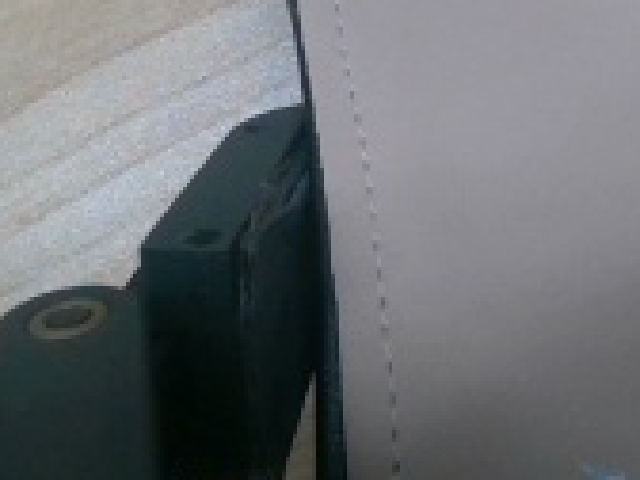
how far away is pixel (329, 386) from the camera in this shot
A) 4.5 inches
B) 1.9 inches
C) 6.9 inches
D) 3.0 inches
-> D
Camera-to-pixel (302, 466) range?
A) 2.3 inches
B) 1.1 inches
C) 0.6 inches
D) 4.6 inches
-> D
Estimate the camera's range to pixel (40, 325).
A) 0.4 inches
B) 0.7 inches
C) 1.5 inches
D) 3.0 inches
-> D
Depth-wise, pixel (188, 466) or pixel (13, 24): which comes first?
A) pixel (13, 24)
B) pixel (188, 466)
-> B
